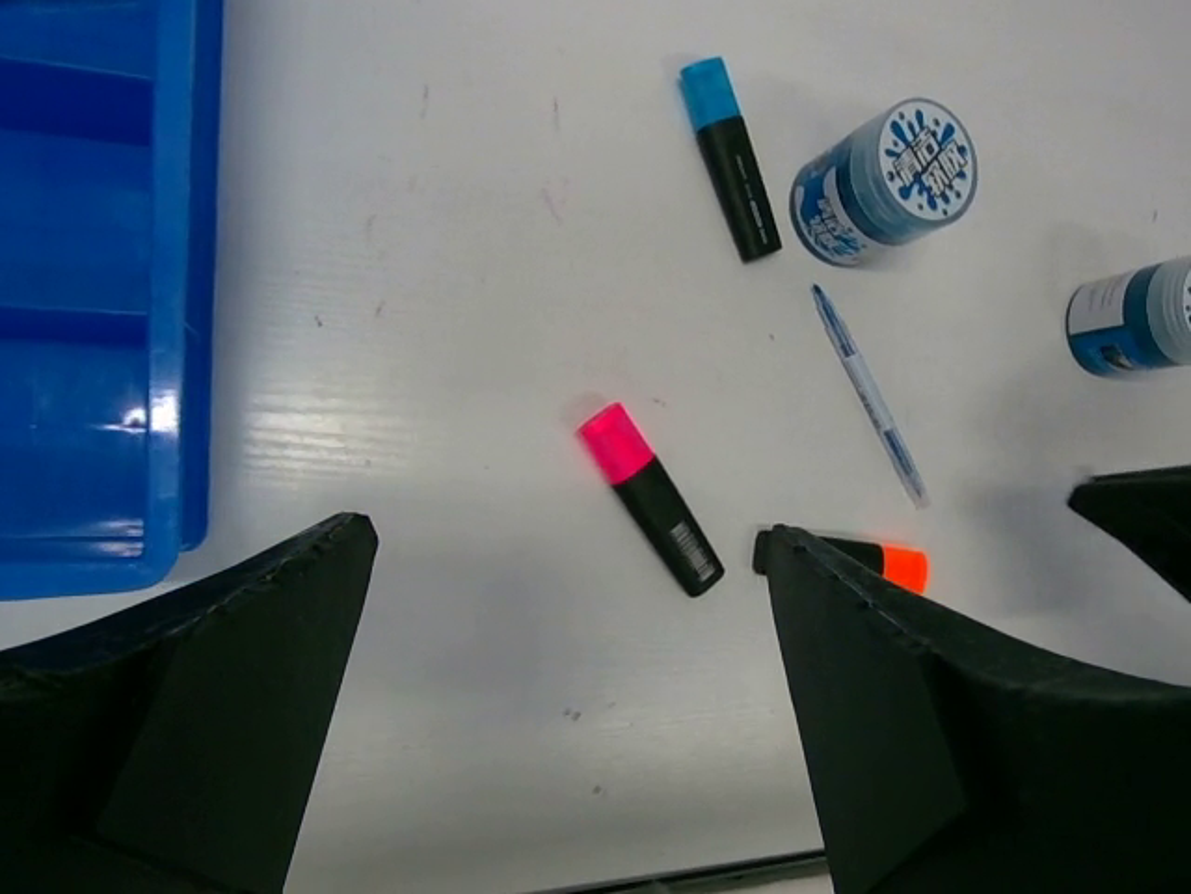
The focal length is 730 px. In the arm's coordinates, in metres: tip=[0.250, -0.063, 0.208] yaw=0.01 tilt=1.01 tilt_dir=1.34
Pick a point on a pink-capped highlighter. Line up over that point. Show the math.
Pink-capped highlighter: at (626, 457)
Where the gripper would land: (431, 521)
Gap right in the image ≈ 0.089 m
Gap up in the image ≈ 0.031 m
Image right, in the arm's axes = (cos(yaw), sin(yaw)) = (cos(0.01), sin(0.01)) = (1.000, 0.010)
Image up, in the arm's axes = (-sin(yaw), cos(yaw)) = (-0.010, 1.000)
Move = gap right · image right + gap up · image up = 0.089 · (1.000, 0.010) + 0.031 · (-0.010, 1.000) = (0.089, 0.032) m
New position = tip + move = (0.250, -0.063) + (0.089, 0.032) = (0.339, -0.031) m
Length of the move = √(0.089² + 0.032²) = 0.095 m
Lined up already (within 0.02 m)? 0.095 ≥ 0.02, so no
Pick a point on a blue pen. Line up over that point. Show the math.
Blue pen: at (842, 339)
Where the gripper would land: (431, 521)
Gap right in the image ≈ 0.226 m
Gap up in the image ≈ 0.103 m
Image right, in the arm's axes = (cos(yaw), sin(yaw)) = (cos(0.01), sin(0.01)) = (1.000, 0.010)
Image up, in the arm's axes = (-sin(yaw), cos(yaw)) = (-0.010, 1.000)
Move = gap right · image right + gap up · image up = 0.226 · (1.000, 0.010) + 0.103 · (-0.010, 1.000) = (0.225, 0.105) m
New position = tip + move = (0.250, -0.063) + (0.225, 0.105) = (0.475, 0.042) m
Length of the move = √(0.225² + 0.105²) = 0.248 m
Lined up already (within 0.02 m)? 0.248 ≥ 0.02, so no
